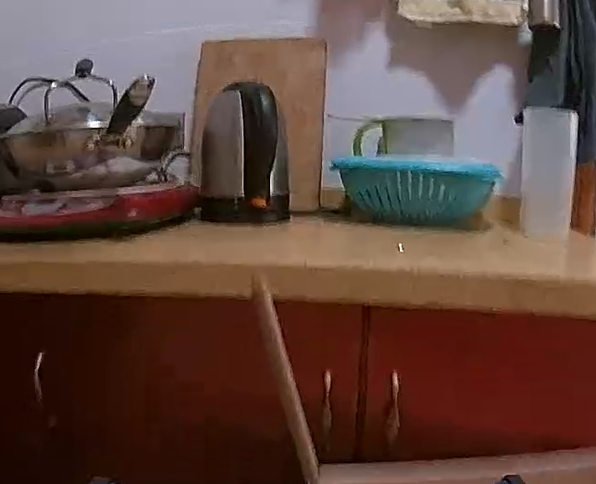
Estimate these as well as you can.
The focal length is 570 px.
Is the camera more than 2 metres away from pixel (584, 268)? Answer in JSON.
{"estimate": false}
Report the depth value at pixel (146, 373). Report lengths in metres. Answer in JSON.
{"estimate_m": 0.639}
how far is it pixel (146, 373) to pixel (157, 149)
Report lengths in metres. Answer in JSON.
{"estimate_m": 0.402}
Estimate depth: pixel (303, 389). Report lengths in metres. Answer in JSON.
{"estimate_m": 0.617}
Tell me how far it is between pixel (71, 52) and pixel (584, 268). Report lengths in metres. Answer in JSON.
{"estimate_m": 1.111}
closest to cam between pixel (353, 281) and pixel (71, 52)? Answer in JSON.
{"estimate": "pixel (353, 281)"}
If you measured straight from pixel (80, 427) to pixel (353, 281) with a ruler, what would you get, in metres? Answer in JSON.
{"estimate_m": 0.395}
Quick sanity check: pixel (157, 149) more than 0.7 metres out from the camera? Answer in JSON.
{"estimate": true}
